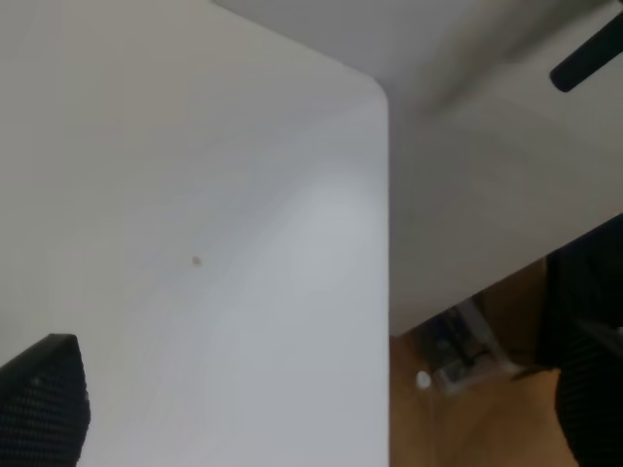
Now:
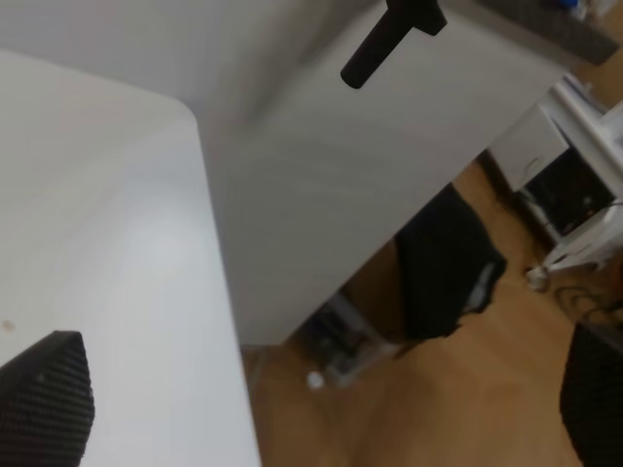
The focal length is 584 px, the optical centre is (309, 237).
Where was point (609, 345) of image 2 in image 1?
on the gripper
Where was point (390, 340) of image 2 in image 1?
[514, 359]
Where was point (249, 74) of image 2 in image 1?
[448, 60]
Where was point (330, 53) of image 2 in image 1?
[539, 51]
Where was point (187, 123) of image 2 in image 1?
[377, 99]
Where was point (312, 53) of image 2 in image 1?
[520, 49]
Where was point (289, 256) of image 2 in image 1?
[432, 251]
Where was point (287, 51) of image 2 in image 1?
[495, 42]
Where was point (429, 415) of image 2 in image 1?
[535, 447]
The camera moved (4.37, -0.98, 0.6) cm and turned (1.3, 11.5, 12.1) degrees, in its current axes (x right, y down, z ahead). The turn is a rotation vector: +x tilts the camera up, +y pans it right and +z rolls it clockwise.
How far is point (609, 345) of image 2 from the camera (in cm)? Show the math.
In image 1: it moves with the camera, so can't triangulate
Depth by eye ≈ 10.7 cm
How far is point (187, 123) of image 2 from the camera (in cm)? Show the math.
In image 1: (377, 99)
Lens distortion: small
With the camera's turn undone = (377, 99) rotated by (-1.3, -11.5, -12.1) degrees = (231, 114)
Shift in x = 231 - 187 = 44 px
Pixels from centre = 231 - 309 = -78 px
Depth = (focal length × move right - pixels from centre × move ahead) / shift = (584 × 4.37 - (-78) × 0.6) / 44 = (2552.08 - (-46.8)) / 44 = 2598.88 / 44 = 59.1 cm
